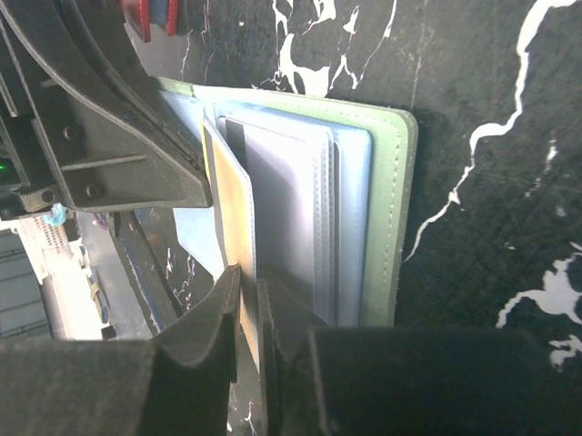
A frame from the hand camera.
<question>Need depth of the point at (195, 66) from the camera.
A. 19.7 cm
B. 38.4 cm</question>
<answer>A</answer>
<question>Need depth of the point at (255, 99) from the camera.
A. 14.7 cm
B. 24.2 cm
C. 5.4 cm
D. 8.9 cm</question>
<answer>A</answer>
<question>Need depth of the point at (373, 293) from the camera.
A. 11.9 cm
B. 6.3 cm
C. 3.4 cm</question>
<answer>A</answer>
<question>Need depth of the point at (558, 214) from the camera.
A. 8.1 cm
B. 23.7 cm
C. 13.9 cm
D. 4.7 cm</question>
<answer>A</answer>
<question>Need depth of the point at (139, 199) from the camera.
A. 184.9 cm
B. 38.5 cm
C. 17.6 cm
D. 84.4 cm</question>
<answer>C</answer>
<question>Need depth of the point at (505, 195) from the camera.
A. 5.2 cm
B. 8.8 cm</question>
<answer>B</answer>
